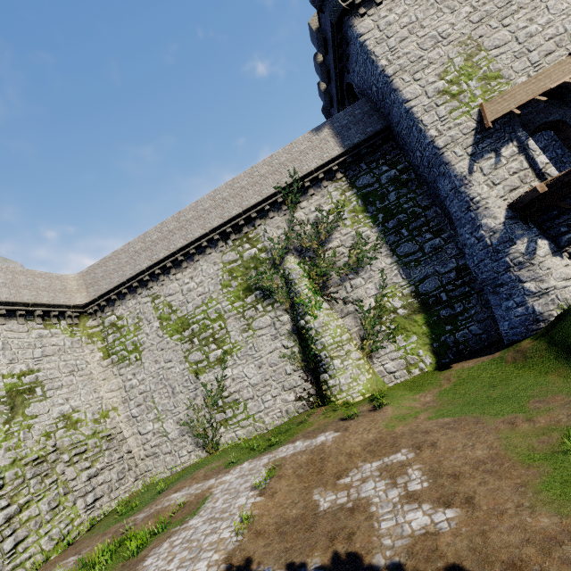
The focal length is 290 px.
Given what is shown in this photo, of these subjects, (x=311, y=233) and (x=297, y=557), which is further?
(x=311, y=233)

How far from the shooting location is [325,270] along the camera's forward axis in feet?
57.0

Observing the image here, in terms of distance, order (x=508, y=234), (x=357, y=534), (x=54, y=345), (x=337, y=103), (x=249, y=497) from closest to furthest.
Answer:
(x=357, y=534) < (x=249, y=497) < (x=508, y=234) < (x=54, y=345) < (x=337, y=103)

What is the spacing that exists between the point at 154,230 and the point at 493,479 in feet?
70.8

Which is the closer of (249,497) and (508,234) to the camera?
(249,497)

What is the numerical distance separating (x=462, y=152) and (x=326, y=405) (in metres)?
14.8

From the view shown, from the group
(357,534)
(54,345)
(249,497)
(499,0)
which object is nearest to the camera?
(357,534)

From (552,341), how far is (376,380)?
7.78m

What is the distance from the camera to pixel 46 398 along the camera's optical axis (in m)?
16.5

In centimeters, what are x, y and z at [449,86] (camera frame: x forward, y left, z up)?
(1445, -829, 1005)

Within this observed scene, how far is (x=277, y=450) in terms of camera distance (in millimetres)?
13234

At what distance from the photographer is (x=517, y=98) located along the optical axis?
1315 cm

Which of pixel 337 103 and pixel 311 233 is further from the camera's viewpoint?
pixel 337 103

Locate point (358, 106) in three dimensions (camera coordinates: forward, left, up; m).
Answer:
(18.08, -4.60, 11.33)

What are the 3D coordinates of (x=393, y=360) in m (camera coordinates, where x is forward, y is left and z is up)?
(16.27, -6.18, -4.30)

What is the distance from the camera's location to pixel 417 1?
15.4m

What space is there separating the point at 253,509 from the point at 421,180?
18.1 meters

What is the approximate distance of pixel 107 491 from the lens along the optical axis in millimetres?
16062

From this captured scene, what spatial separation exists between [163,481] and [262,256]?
48.0 feet

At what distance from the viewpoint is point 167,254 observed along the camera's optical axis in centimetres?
1994

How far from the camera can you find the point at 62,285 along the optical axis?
2052cm

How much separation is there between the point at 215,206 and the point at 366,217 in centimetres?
1006

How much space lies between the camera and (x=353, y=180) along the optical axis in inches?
712
